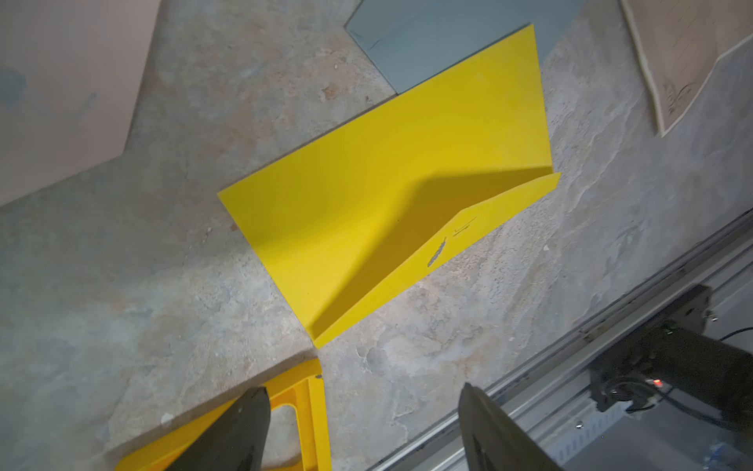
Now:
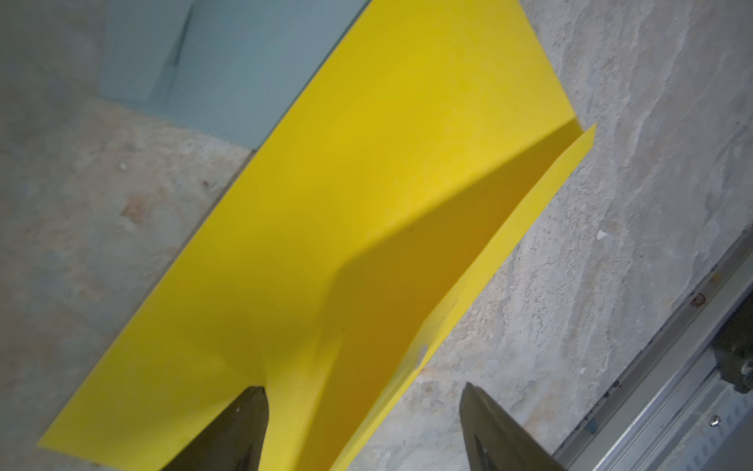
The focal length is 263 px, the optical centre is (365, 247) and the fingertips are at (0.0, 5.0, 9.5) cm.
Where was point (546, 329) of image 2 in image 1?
[499, 294]
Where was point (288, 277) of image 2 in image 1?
[383, 172]
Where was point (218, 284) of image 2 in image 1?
[348, 155]
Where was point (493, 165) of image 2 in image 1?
[503, 169]
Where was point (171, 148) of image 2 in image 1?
[360, 70]
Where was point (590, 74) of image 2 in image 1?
[565, 148]
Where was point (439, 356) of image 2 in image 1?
[437, 275]
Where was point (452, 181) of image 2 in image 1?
[481, 166]
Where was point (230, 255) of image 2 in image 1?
[361, 142]
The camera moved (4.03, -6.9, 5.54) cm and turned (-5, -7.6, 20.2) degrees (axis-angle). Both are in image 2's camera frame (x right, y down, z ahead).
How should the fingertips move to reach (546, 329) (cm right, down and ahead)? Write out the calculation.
Same point in image 1: (499, 294)
Lens distortion: small
Without the rotation = (499, 294) rotated by (5, 7.6, -20.2) degrees = (550, 215)
Shift in y = 215 − 329 = -114 px
Pixels from centre = 215 − 247 = -32 px
Depth = (focal length × move down − pixels from centre × move ahead) / shift = (263 × (-6.9) − (-32) × 5.54) / (-114) = (-1814.7 − (-177.28)) / (-114) = -1637.42 / (-114) = 14.4 cm
Right of the camera ≈ 10.0 cm
Down from the camera ≈ 4.2 cm
From the fingertips = (right, down, depth) − fingertips = (10.0, 4.2, 14.4) − (0.0, 5.0, 9.5) = (10.0, -0.8, 4.9) cm
Would the fingertips close on that exact spot? no
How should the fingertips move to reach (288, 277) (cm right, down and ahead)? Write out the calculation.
Same point in image 1: (383, 172)
Lens distortion: small, but non-square pixels can throw off triangulation
Depth ≈ 9.5 cm
Right of the camera = (x − centre x) × depth / focal length = (288 − 365) × 9.5 / 263 = -2.8 cm
Down from the camera = (y − centre y) × depth / focal length = (277 − 247) × 9.5 / 263 = 1.1 cm
From the fingertips = (right, down, depth) − fingertips = (-2.8, 1.1, 9.5) − (0.0, 5.0, 9.5) = (-2.8, -3.9, 0.0) cm
Would the fingertips close on that exact spot? no
